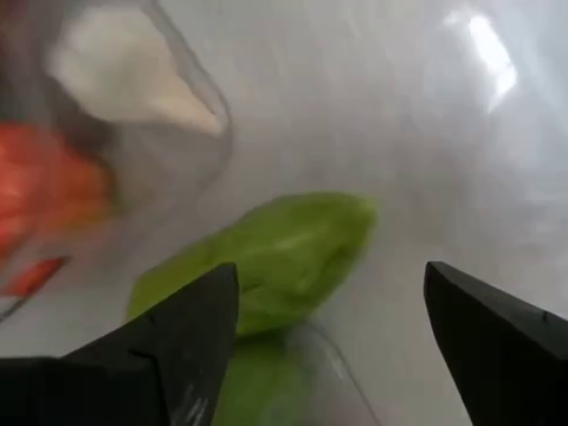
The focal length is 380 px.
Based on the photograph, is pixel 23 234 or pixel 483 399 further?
pixel 23 234

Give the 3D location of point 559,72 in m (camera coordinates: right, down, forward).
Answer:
(0.110, -0.056, 0.150)

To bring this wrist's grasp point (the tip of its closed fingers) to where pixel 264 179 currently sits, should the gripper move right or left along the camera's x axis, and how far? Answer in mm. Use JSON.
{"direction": "left", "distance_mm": 24}

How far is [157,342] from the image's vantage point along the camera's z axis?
0.064 m

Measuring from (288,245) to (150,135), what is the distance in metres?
0.116

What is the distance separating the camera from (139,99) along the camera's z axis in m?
0.211

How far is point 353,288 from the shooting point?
19.4cm

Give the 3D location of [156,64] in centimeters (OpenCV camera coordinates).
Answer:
(-6.8, -7.9, 20.8)

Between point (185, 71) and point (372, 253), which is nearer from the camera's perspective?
point (372, 253)

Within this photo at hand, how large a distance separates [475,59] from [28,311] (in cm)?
32.4

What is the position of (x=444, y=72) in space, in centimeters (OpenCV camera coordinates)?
(7.0, -6.1, 16.5)

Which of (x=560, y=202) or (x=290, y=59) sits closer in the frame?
(x=560, y=202)

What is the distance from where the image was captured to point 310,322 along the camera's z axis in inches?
8.05

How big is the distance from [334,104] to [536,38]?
0.283 feet

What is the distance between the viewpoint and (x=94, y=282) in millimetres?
257

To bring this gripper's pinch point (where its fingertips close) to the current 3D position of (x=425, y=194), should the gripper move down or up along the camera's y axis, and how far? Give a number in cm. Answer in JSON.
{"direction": "up", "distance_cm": 2.8}

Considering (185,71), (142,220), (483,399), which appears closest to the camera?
(483,399)

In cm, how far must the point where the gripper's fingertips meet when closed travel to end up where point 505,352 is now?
4.8

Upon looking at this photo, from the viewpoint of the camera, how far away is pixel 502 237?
0.166 meters

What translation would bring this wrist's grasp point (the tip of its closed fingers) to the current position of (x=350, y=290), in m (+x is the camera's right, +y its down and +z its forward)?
(0.020, 0.020, 0.086)

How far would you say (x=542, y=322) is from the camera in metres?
0.068

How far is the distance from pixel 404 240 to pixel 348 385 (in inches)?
3.32

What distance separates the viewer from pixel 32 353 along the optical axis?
0.290 m

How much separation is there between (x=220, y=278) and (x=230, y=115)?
13.0cm

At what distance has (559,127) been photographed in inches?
6.02

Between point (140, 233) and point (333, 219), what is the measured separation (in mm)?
131

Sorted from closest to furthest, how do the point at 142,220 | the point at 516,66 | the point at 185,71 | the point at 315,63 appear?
1. the point at 516,66
2. the point at 315,63
3. the point at 185,71
4. the point at 142,220
